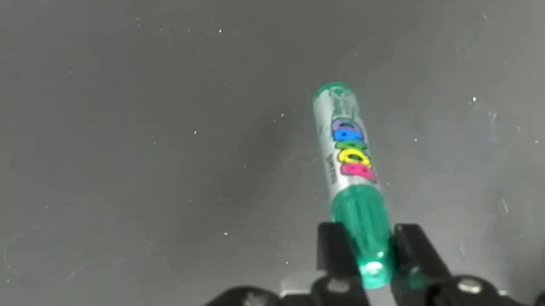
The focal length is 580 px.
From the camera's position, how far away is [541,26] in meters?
0.341

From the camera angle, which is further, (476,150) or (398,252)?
(476,150)

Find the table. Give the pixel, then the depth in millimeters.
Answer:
[138,170], 367 millimeters

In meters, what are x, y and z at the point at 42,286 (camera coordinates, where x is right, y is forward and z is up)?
(-0.148, 0.368, -0.086)

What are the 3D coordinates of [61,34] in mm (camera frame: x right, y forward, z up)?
(-136, 383, 76)

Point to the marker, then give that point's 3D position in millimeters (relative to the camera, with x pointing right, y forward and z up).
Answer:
(351, 147), at (27, 201, 2)

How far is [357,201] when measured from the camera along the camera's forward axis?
0.178 meters

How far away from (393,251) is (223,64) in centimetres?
22.6

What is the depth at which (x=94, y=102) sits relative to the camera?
37.5 cm

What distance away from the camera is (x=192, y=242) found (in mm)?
357

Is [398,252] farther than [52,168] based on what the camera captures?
No

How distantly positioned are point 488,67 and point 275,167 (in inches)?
5.38

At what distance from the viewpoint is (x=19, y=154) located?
14.92 inches

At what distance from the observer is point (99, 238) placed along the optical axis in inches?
14.40

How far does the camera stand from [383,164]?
0.346m

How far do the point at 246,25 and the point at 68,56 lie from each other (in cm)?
11.7

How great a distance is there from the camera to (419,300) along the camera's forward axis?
0.455ft

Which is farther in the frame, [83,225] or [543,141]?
[83,225]

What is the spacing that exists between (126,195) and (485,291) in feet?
0.909
